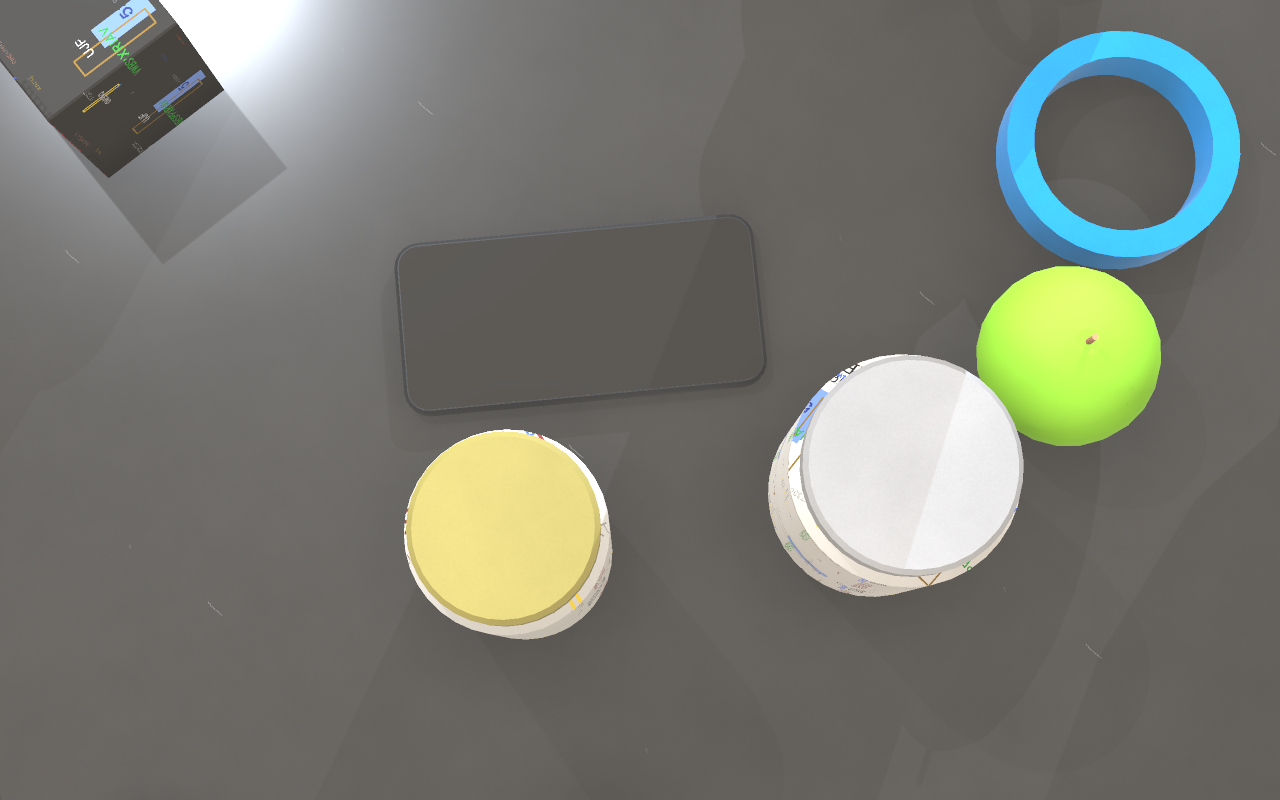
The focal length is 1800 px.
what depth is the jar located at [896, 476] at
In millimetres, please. approx. 645 mm
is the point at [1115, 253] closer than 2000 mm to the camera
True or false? true
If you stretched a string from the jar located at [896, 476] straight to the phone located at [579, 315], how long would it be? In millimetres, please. approx. 182 mm
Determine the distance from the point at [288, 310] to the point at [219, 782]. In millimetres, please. approx. 200 mm
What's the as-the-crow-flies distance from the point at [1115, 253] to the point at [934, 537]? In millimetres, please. approx. 186 mm
